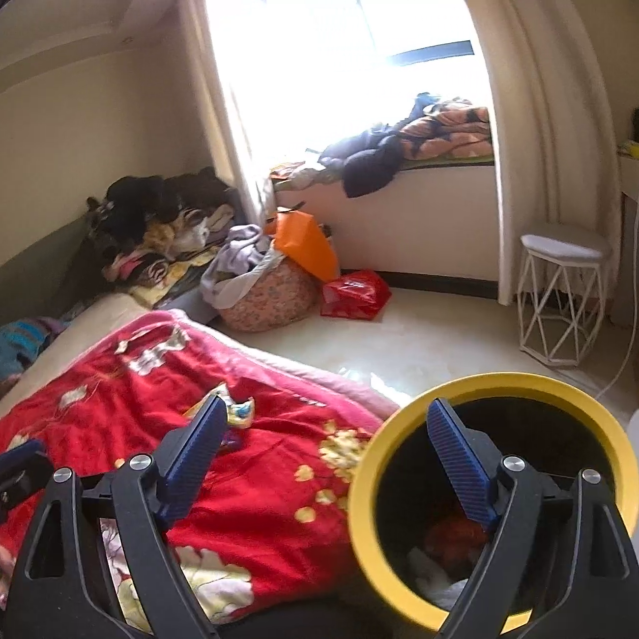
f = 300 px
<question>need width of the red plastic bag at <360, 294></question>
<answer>0.37 metres</answer>
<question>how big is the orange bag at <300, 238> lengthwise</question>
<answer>0.41 metres</answer>
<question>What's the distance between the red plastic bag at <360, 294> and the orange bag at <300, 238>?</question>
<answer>0.41 metres</answer>
